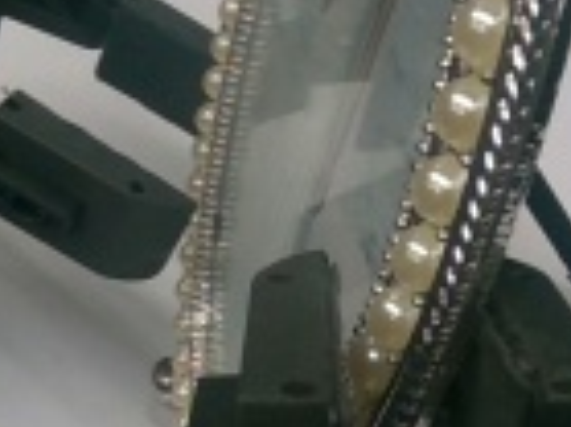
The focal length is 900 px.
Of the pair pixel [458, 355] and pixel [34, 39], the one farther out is pixel [34, 39].
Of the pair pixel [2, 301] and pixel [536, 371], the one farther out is pixel [2, 301].
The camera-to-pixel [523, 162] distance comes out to 8 cm.
